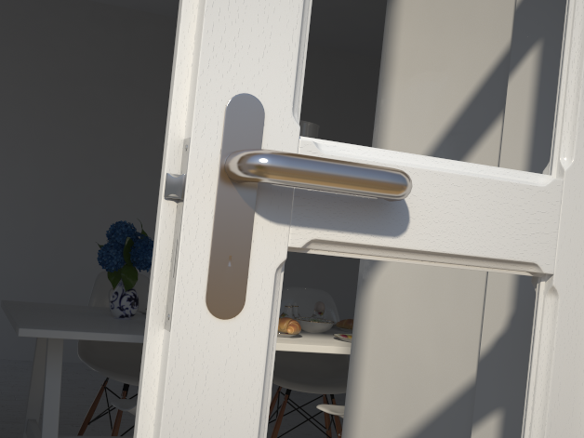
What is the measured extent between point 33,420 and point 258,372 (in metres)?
2.52

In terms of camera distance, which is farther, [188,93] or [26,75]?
[26,75]

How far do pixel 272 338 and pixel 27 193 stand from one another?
5183 millimetres

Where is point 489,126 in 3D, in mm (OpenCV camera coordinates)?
(341, -159, 1449)

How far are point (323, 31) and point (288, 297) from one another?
2771 millimetres

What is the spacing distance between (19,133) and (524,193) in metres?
5.21

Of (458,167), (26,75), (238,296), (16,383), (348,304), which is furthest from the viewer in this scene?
(348,304)

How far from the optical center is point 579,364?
964 millimetres

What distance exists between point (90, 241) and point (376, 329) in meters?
4.42

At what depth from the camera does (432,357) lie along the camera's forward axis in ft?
5.01

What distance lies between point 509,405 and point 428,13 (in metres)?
0.82

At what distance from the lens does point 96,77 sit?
585cm

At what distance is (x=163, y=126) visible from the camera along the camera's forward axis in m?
6.04

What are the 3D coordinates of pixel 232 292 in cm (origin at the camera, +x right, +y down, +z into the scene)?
(-6, 7, 79)

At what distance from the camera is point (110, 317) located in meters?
2.99

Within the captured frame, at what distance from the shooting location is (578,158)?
96 cm

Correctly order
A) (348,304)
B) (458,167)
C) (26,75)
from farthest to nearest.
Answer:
1. (348,304)
2. (26,75)
3. (458,167)

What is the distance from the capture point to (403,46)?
1757 mm

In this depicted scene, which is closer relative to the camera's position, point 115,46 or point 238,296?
point 238,296

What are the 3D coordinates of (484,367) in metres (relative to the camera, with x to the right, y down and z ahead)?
(0.31, 0.24, 1.32)

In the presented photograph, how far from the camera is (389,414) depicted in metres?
1.64

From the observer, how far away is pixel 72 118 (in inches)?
228
